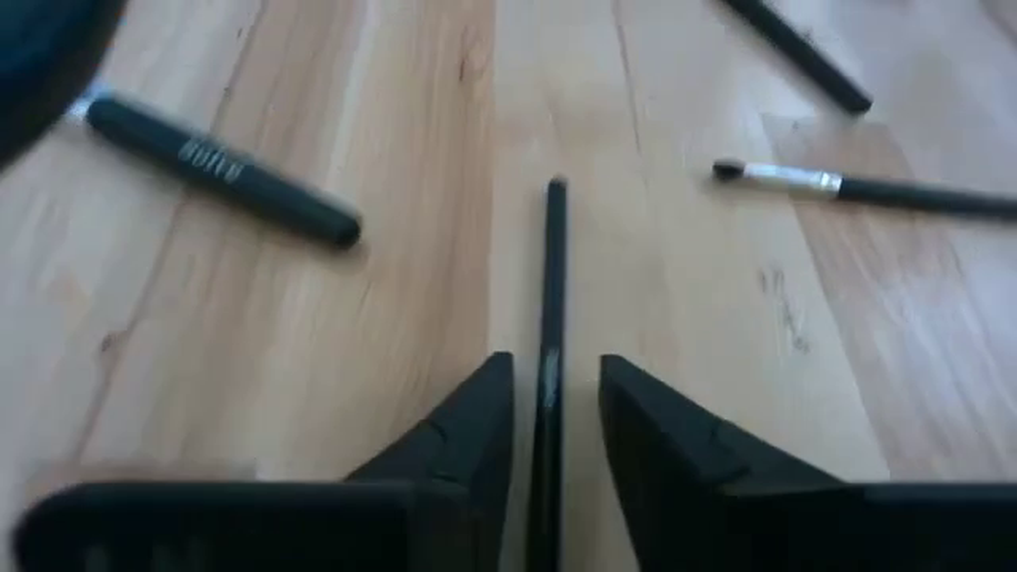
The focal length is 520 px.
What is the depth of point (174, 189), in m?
0.116
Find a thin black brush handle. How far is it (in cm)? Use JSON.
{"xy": [553, 272], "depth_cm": 11.3}
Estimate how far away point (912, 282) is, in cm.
12.2
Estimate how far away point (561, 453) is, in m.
0.097
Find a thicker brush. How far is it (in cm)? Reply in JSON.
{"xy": [221, 167], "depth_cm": 11.3}
